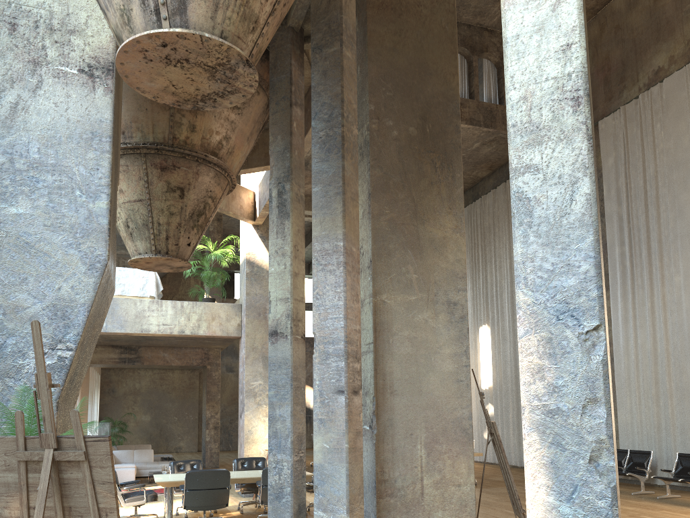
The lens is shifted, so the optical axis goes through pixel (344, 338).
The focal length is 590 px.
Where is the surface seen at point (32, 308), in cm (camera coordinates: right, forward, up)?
(-247, 467, 24)

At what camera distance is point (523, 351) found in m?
2.36

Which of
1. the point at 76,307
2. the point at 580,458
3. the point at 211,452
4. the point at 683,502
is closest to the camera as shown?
the point at 580,458

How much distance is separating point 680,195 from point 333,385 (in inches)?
420

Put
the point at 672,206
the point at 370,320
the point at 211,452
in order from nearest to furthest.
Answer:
the point at 370,320 < the point at 672,206 < the point at 211,452

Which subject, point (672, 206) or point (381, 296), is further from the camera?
point (672, 206)

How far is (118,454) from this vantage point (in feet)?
54.5

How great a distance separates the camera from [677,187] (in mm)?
12315

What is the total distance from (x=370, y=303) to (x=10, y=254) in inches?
125

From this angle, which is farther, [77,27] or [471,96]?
[471,96]

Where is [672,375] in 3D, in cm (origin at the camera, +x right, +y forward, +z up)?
(682, 1235, -75)

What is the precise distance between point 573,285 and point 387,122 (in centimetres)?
442

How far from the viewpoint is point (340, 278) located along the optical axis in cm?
500

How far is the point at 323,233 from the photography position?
5.13 m

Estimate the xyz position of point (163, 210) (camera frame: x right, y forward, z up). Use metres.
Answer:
(-2.30, 7.49, 1.63)

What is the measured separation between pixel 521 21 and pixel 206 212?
601 centimetres

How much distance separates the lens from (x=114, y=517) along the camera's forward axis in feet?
9.97

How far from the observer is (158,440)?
27.0 metres

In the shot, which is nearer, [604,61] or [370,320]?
[370,320]

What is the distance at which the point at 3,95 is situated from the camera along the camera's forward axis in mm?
4801

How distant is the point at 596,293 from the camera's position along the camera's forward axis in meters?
2.27

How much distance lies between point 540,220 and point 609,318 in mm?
13095

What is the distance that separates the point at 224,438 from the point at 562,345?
89.5 feet
